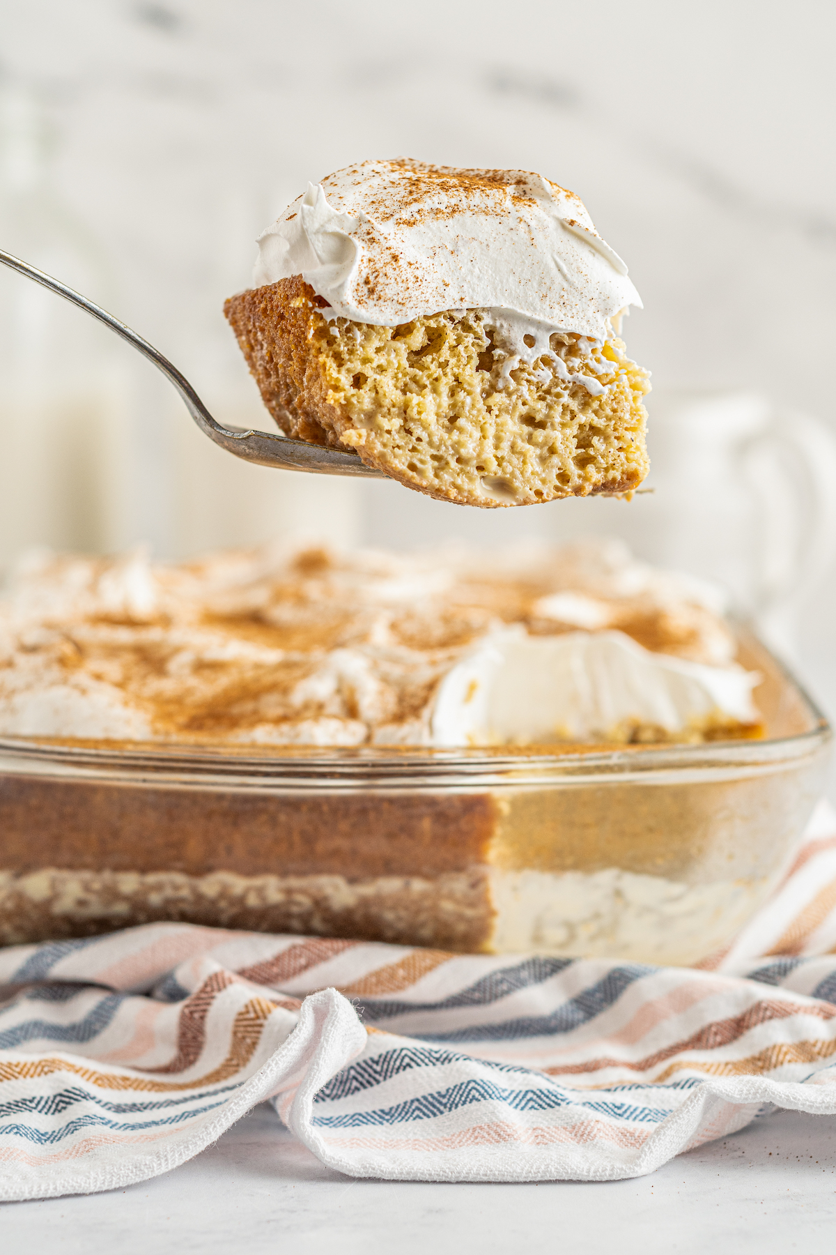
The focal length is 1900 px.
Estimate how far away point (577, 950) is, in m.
0.375
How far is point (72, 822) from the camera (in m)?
0.367
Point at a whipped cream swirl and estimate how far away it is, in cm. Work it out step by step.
Pixel: (449, 252)
Opposite edges: (272, 226), (625, 275)
Size in pixels = sqrt((625 - 272)^2 + (275 - 226)^2) = 356 px
True size ≈ 6.0 cm
Depth = focal length * true size / size in pixels = 1900 * 6.0 / 356 = 32.0 cm
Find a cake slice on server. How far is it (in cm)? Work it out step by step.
Pixel: (450, 332)
Opposite edges: (258, 242), (646, 420)
Size in pixels = sqrt((646 - 258)^2 + (420 - 242)^2) = 427 px
True size ≈ 7.2 cm
Depth = focal length * true size / size in pixels = 1900 * 7.2 / 427 = 32.0 cm
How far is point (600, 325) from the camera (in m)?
0.323
